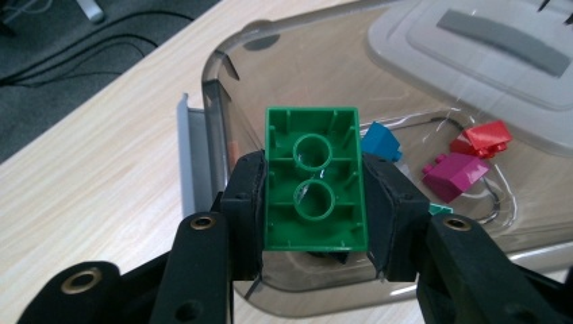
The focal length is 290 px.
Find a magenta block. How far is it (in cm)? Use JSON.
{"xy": [458, 170], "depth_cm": 22.6}
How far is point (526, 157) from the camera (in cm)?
26.1
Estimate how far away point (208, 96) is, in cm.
17.0
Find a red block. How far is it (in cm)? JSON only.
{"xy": [483, 141], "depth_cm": 23.5}
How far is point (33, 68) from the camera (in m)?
1.25
